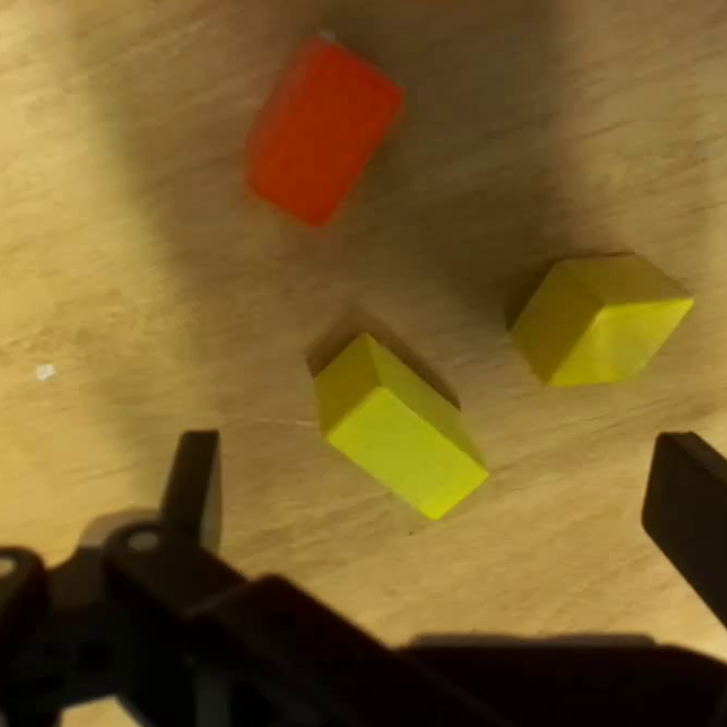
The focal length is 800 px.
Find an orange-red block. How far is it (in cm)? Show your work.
Pixel: (332, 110)
Edge pixels: (273, 202), (362, 59)
Size in the image = √((362 − 273)² + (202 − 59)²) = 168 px
Actual size ≈ 2.8 cm
Distance from the camera = focal length × actual size ÷ size in the image = 800 × 2.8 ÷ 168 = 13.3 cm
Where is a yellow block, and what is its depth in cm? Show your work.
Pixel: (390, 421)
Edge pixels: (325, 367), (470, 491)
Size in the image = √((470 − 325)² + (491 − 367)²) = 191 px
Actual size ≈ 4.4 cm
Distance from the camera = focal length × actual size ÷ size in the image = 800 × 4.4 ÷ 191 = 18.4 cm
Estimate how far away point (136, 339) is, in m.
0.189
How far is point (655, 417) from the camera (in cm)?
21.0
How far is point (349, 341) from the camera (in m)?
0.193
